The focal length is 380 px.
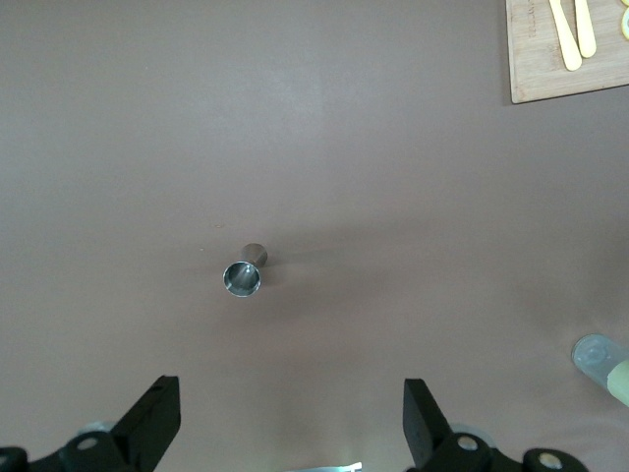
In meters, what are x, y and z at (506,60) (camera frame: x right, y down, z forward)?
(0.276, -0.263, 0.551)

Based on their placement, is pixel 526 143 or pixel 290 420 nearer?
pixel 526 143

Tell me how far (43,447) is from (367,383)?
57.9 cm

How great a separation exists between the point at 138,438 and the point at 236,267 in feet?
1.330

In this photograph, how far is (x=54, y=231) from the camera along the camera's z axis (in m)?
0.580

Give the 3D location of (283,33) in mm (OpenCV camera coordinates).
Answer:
(-48, -290, 531)

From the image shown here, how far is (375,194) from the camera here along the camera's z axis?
23.20 inches

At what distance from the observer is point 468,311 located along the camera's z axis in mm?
642

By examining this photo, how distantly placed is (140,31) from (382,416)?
0.724 metres

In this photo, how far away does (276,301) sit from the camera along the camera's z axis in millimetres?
623

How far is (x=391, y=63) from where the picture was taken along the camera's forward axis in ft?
1.793

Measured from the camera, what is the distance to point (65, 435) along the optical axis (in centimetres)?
66.1

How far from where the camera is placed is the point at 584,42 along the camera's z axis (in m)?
0.530

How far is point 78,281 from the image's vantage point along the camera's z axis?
0.600m

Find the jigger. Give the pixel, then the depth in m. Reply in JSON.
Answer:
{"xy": [243, 275], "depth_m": 0.524}

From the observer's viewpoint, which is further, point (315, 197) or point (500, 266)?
point (500, 266)

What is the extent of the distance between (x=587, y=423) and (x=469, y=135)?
1.918ft

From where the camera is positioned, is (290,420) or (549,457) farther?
(290,420)
